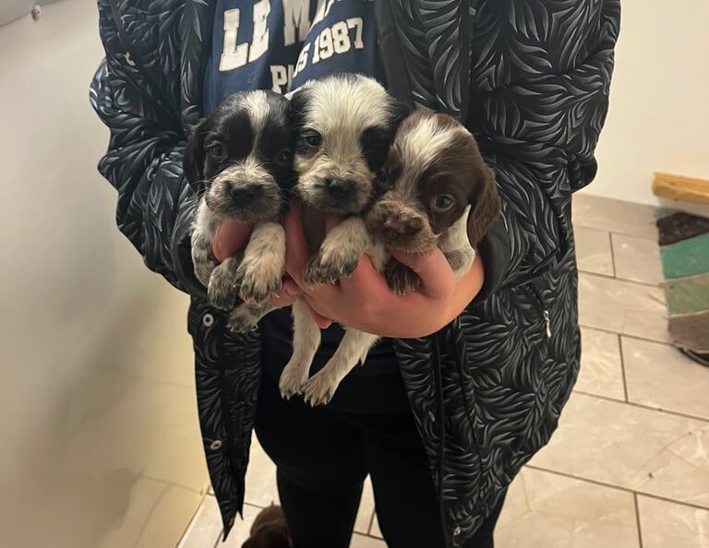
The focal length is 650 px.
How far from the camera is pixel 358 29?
747mm

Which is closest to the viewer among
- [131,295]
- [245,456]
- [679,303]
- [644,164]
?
[245,456]

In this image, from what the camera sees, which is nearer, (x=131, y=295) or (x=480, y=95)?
(x=480, y=95)

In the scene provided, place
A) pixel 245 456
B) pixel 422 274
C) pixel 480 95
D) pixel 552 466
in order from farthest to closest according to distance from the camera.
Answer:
pixel 552 466 > pixel 245 456 > pixel 480 95 > pixel 422 274

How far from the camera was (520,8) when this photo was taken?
28.5 inches

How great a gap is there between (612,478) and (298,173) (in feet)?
5.53

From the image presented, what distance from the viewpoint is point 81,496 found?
1.30 meters

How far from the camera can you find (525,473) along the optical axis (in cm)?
197

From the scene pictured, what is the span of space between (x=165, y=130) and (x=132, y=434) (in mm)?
794

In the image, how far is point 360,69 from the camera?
2.45ft

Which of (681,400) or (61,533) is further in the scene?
(681,400)

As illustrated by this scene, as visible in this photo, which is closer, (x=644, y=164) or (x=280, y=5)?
(x=280, y=5)

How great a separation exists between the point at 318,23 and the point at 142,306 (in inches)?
34.7

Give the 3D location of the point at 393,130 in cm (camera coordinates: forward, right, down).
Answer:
(65, 4, -14)

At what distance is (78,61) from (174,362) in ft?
2.49

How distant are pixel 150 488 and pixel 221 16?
1.21 m

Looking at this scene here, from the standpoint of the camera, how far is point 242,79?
78 cm

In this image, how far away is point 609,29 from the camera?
78 cm

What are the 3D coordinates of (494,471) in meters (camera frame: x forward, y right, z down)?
(1.01, 0.22, 0.31)

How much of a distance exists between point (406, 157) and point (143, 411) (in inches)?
44.1

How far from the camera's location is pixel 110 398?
4.42 ft

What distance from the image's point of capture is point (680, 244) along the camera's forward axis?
288 centimetres

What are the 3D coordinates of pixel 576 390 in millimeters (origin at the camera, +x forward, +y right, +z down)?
(2236, 758, 399)
